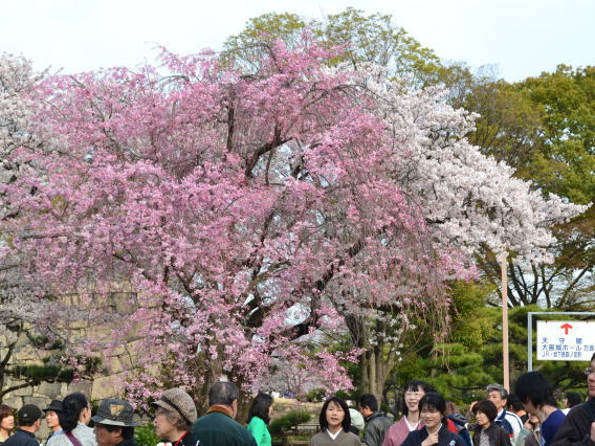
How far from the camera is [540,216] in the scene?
2411 centimetres

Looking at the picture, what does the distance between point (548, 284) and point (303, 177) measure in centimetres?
2275

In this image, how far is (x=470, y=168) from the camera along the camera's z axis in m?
22.5

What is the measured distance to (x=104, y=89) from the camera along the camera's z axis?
18.2m

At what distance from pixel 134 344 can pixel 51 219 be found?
2790 millimetres

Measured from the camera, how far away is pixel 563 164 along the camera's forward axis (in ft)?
113

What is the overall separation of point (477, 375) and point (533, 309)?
4.67 m

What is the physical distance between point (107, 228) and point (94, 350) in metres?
2.90

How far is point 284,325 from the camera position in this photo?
17272 millimetres

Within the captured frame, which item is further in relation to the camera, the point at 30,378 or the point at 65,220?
the point at 30,378

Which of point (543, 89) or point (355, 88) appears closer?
point (355, 88)

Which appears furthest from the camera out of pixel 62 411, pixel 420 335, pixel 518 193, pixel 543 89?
pixel 543 89

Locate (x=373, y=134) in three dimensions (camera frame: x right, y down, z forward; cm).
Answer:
(144, -168, 1771)

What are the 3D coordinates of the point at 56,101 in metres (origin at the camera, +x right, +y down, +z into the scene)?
(-4.92, -2.48, 19.06)

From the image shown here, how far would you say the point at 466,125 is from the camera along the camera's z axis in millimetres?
25243

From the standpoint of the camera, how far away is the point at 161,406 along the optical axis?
547cm

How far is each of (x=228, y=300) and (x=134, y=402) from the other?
8.54ft

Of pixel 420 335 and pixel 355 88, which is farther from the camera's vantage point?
pixel 420 335

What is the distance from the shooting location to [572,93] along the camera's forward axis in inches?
1457

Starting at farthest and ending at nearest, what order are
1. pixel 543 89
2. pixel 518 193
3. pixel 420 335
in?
pixel 543 89 → pixel 420 335 → pixel 518 193

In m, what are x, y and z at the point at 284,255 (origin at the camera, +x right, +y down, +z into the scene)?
(-0.23, 0.59, 16.71)

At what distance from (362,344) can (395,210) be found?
698cm

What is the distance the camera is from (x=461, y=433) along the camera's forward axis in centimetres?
803
